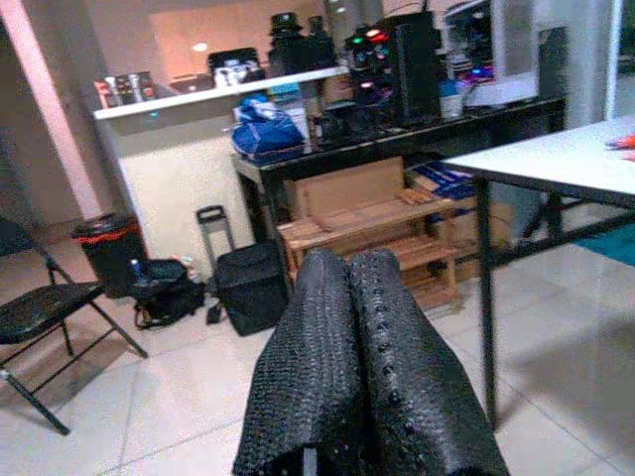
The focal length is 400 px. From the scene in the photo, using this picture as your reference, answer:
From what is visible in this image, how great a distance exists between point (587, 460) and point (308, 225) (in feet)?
3.26

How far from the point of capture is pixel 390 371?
61 millimetres

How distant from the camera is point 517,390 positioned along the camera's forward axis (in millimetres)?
1128

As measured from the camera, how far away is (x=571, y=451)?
94.4cm

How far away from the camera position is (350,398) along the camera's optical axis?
0.06 metres

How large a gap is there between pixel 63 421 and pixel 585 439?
151.0 centimetres

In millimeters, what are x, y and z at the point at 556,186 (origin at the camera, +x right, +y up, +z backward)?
(403, 76, -678)

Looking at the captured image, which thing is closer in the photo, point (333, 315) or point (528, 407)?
point (333, 315)

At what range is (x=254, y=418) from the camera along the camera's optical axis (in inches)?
2.37

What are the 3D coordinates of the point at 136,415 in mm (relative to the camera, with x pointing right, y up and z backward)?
(-571, -578, -1266)

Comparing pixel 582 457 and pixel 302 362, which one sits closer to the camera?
pixel 302 362

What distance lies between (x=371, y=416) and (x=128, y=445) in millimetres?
1353

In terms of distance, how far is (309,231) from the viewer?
54.37 inches

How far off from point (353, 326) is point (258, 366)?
0.02 meters

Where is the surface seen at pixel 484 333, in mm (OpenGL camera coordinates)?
(395, -241, -950)

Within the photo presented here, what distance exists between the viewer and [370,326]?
0.228 ft

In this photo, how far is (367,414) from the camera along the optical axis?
0.06 meters

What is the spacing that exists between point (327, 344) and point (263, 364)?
0.036 ft

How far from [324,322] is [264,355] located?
0.038 ft

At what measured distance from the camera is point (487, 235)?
0.90 m

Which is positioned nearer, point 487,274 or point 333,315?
point 333,315
